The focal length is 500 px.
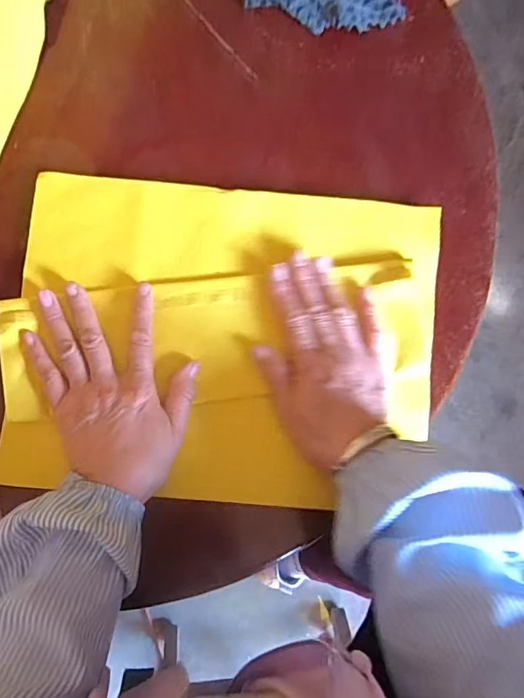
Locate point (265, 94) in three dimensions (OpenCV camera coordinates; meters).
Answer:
(-0.002, -0.229, 0.503)

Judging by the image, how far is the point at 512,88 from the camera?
46.40 inches

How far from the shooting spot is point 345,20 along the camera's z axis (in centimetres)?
51.2

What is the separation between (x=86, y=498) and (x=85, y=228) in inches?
9.28

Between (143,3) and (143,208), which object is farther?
(143,3)

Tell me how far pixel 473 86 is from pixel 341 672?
513 millimetres

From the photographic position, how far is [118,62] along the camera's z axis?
1.596ft

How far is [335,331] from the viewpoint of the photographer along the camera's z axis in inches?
16.80

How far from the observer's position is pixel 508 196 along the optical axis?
1172 mm

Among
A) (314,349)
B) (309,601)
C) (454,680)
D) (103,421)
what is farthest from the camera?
(309,601)

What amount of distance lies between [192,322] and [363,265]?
156 mm

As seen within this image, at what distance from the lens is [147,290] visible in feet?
1.37

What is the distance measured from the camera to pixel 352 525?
363 millimetres

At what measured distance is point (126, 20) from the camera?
1.622 feet

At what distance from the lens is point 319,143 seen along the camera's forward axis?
507 millimetres

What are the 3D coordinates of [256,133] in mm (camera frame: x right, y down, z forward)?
(-10, -194, 499)

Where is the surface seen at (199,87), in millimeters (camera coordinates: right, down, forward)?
(-62, -236, 495)

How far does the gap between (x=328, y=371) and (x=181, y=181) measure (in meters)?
0.22

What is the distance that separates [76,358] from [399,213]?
0.30 meters

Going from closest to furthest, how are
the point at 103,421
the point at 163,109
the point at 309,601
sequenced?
the point at 103,421 < the point at 163,109 < the point at 309,601

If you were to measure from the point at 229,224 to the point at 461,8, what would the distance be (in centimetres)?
104.0

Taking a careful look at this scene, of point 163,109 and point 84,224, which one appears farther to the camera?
point 163,109

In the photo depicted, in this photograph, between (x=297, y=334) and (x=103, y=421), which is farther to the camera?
(x=297, y=334)
